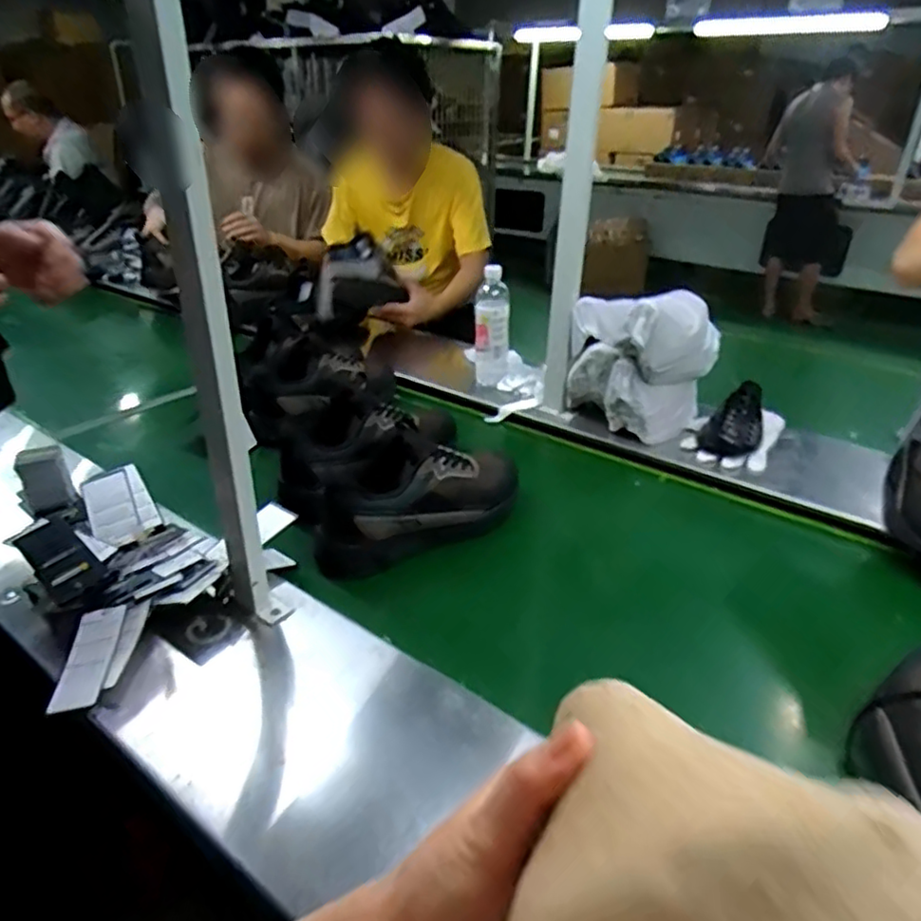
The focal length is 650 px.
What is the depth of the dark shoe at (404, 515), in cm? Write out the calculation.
Edge pixels: (314, 543), (516, 468)
Physical span across the view: about 29.3 cm
Span in the image = sqrt((516 - 314)^2 + (543 - 468)^2) = 215 px
Depth = focal length * physical span / span in the image = 650 * 29.3 / 215 = 88.6 cm
